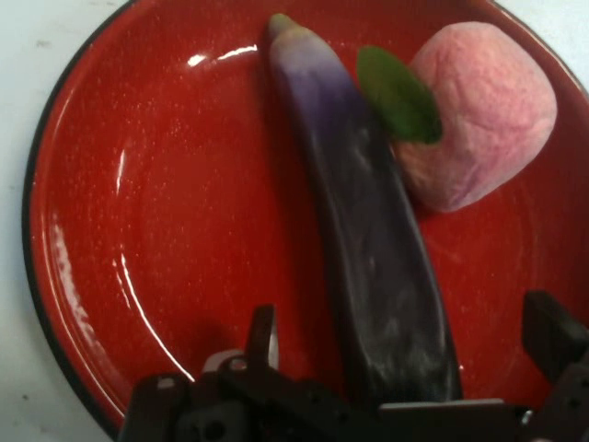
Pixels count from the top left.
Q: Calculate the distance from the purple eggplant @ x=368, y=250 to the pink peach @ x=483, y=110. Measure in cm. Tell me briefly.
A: I'd say 6.7 cm.
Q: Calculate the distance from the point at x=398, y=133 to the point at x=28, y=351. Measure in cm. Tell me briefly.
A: I'd say 16.8 cm.
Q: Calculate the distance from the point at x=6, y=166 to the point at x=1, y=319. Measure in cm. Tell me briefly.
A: I'd say 6.4 cm.
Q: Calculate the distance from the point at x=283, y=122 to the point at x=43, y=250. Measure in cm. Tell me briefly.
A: I'd say 11.9 cm.
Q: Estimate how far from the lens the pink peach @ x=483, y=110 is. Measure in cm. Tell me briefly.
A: Looks like 20.8 cm.
